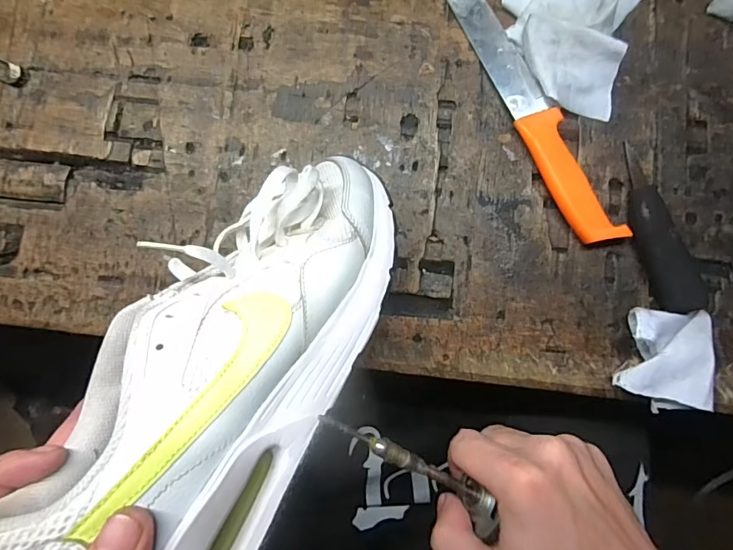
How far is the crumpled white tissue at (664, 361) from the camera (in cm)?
30.9
